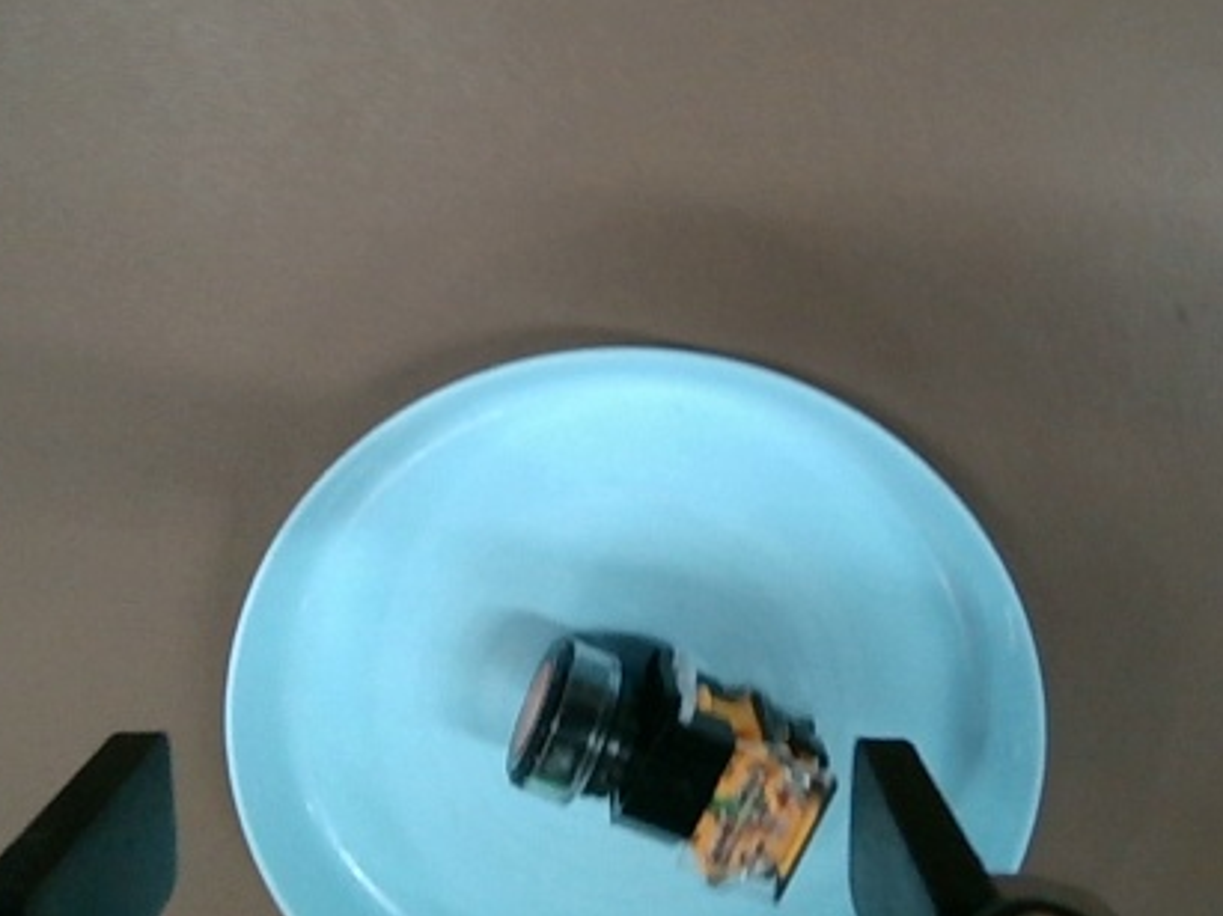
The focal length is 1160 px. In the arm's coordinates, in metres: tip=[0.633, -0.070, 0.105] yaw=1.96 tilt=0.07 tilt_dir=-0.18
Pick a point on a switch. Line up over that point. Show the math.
Switch: pixel (671, 756)
Where the gripper would land: (557, 561)
Error right in the image ≈ 0.026 m
Error up in the image ≈ -0.035 m
Image right, in the arm's axes = (cos(yaw), sin(yaw)) = (cos(1.96), sin(1.96)) = (-0.379, 0.925)
Image up, in the arm's axes = (-sin(yaw), cos(yaw)) = (-0.925, -0.379)
Move = error right * image right + error up * image up = 0.026 * (-0.379, 0.925) + (-0.035) * (-0.925, -0.379) = (0.023, 0.037) m
Goal = tip + move = (0.633, -0.070) + (0.023, 0.037) = (0.656, -0.033) m
Length of the move = sqrt(0.023^2 + 0.037^2) = 0.044 m
Lined up to begin with (within 0.02 m)? 0.044 >= 0.02, so no
